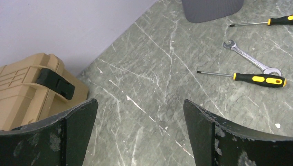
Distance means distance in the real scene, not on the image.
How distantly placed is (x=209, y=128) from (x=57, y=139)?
87mm

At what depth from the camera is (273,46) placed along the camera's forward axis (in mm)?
404

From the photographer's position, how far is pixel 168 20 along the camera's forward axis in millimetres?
618

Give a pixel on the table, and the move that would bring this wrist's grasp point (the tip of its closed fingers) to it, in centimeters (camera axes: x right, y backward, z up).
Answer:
(156, 69), offset (4.0, -36.3, 6.7)

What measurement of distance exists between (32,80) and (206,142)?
422mm

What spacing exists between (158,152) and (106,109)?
22.7 cm

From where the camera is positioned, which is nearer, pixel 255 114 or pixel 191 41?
pixel 255 114

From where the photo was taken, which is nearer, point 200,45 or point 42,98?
point 42,98

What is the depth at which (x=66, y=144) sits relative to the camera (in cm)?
9.3

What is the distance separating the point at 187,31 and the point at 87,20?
1.266 feet

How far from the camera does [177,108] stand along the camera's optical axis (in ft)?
1.362

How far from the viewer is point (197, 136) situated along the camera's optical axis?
0.109 meters

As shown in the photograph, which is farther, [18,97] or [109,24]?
[109,24]

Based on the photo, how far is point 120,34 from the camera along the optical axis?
688 mm

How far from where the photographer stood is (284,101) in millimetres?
332

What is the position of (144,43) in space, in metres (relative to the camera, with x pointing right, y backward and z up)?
(-0.006, -0.598, 0.161)

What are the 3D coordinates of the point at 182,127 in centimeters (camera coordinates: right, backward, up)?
(9.3, -38.5, -11.2)

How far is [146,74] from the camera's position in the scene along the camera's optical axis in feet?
1.692
